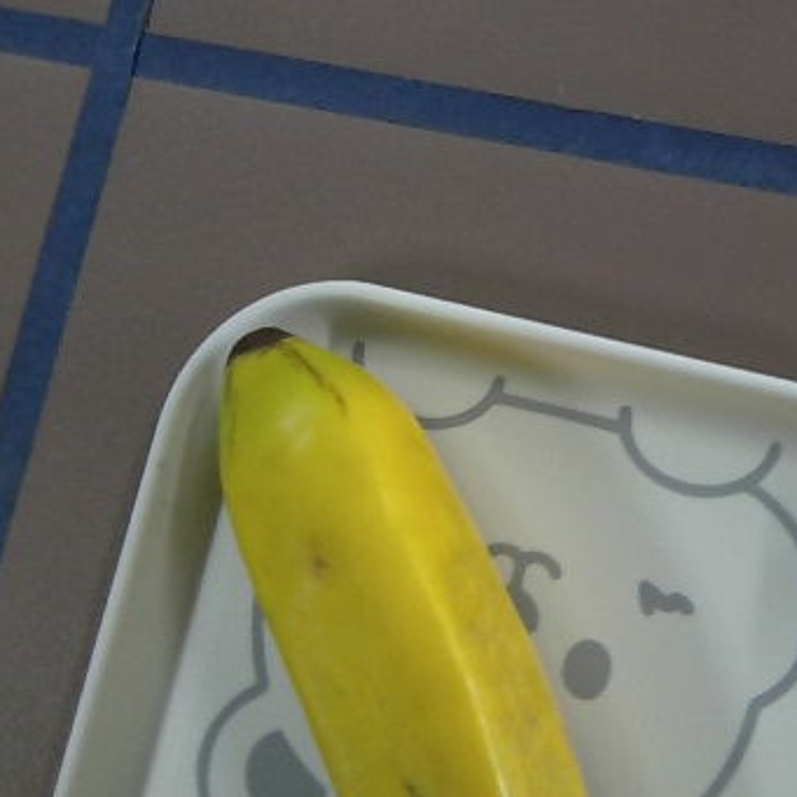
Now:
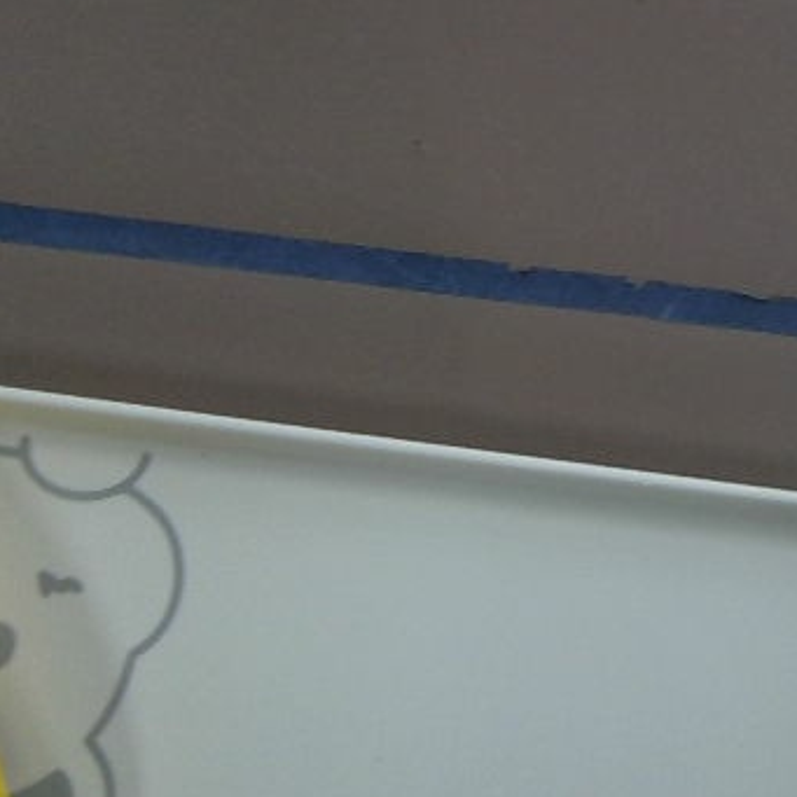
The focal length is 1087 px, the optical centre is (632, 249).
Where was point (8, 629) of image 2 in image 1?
[601, 651]
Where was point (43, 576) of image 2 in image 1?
[645, 588]
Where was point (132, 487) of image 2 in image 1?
[757, 485]
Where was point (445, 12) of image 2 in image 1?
out of view
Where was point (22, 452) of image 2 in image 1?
[622, 425]
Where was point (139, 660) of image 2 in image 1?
[763, 712]
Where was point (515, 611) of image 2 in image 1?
out of view
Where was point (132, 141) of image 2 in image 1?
[756, 42]
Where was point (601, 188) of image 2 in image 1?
out of view
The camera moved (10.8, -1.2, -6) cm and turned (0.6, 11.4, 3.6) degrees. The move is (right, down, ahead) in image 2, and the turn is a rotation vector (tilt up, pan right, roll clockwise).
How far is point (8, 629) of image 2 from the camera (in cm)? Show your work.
In image 1: (601, 651)
Lens distortion: small
Corrected for the turn = (601, 651) rotated by (-0.6, -11.4, -3.6) degrees = (407, 682)
Disparity in x = 407 − 8 = 399 px
Pixels from centre = 407 − 632 = -225 px
Depth = (focal length × move right − pixels from centre × move ahead) ÷ disparity = (1087 × 10.8 − (-225) × (-6)) ÷ 399 = (11739.6 − 1350) ÷ 399 = 10389.6 ÷ 399 = 26.0 cm
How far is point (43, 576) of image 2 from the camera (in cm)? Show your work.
In image 1: (645, 588)
Lens distortion: small
Corrected for the turn = (645, 588) rotated by (-0.6, -11.4, -3.6) degrees = (448, 611)
Disparity in x = 448 − 43 = 405 px
Pixels from centre = 448 − 632 = -184 px
Depth = (focal length × move right − pixels from centre × move ahead) ÷ disparity = (1087 × 10.8 − (-184) × (-6)) ÷ 405 = (11739.6 − 1104) ÷ 405 = 10635.6 ÷ 405 = 26.3 cm
